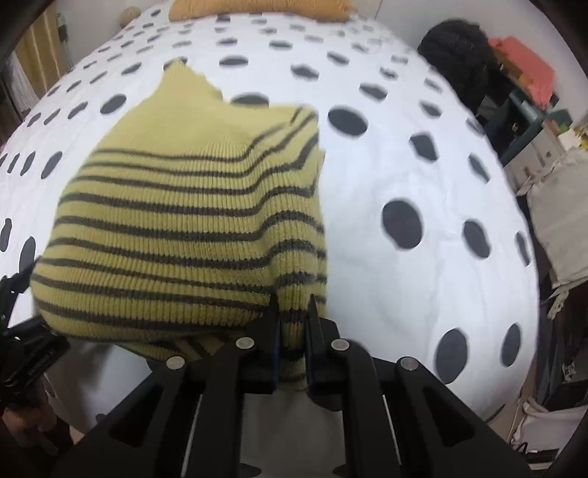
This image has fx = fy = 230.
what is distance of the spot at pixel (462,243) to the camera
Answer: 24.7 cm.
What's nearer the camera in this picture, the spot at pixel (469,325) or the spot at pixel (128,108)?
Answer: The spot at pixel (469,325).
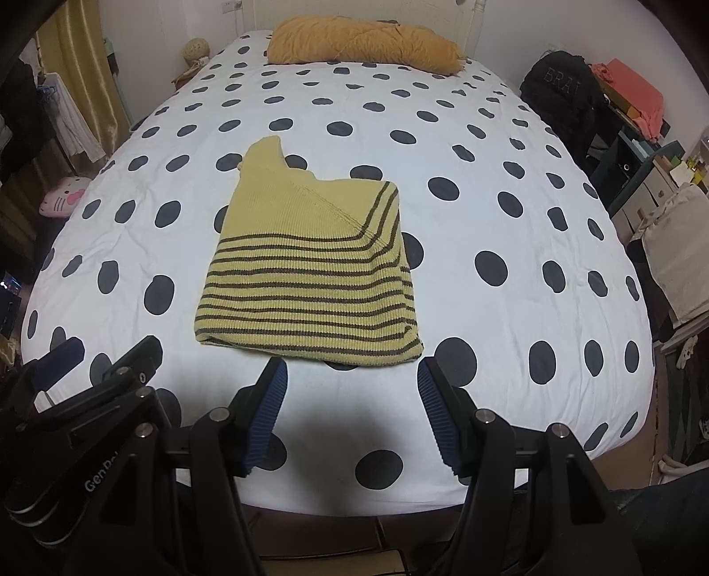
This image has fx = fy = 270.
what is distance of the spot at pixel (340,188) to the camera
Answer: 39.5 cm.
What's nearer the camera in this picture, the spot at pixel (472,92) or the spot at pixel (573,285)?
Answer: The spot at pixel (573,285).
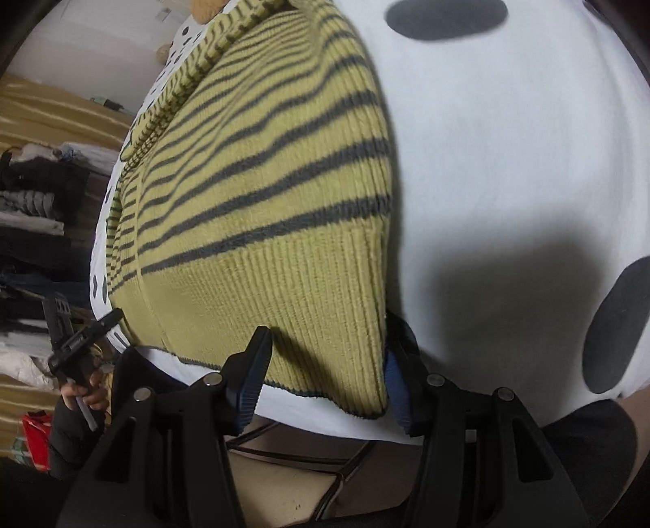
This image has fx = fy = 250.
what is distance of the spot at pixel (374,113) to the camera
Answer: 6.9 cm.
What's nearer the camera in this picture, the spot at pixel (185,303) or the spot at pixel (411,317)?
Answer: The spot at pixel (411,317).
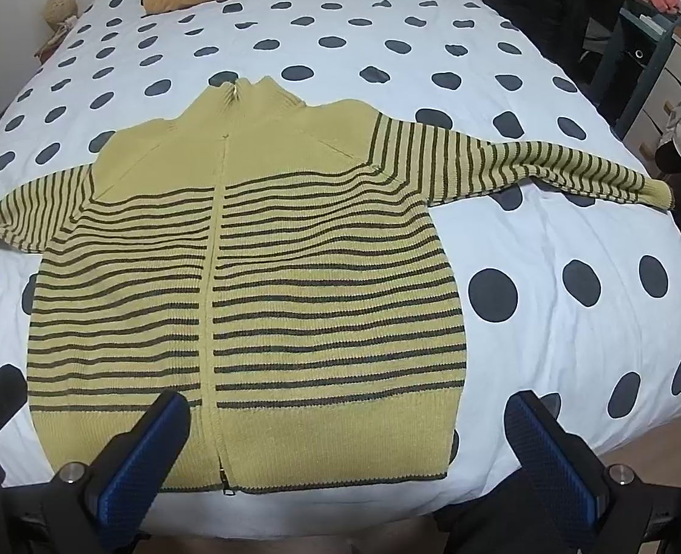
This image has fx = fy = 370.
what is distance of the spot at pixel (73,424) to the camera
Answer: 31.7 cm.
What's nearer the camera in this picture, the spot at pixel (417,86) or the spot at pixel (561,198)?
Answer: The spot at pixel (561,198).
